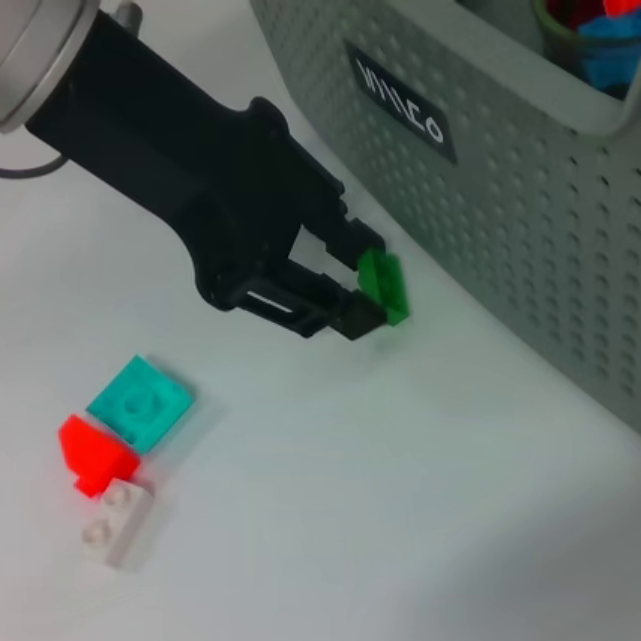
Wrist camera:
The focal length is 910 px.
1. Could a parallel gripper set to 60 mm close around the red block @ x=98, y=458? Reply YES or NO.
YES
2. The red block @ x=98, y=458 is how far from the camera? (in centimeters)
The red block @ x=98, y=458 sits about 36.1 cm away.
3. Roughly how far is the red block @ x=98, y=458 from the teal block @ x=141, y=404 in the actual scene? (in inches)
It comes to 1.1 in.
